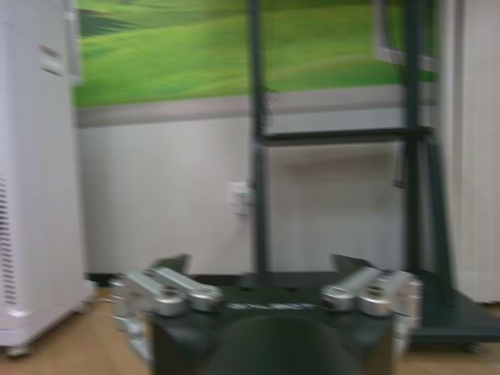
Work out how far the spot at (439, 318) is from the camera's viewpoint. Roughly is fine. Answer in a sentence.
I'd estimate 0.8 m.
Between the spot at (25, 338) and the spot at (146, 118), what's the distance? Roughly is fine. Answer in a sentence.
I'd say 0.8 m.
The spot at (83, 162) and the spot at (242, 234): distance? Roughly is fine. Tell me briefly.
Best guess: 0.7 m.
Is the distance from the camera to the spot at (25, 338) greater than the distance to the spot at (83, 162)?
No.
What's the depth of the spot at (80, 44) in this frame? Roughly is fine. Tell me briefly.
About 1.2 m.
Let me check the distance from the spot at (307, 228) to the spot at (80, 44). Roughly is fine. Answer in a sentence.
My estimate is 1.2 m.
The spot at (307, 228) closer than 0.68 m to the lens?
No.
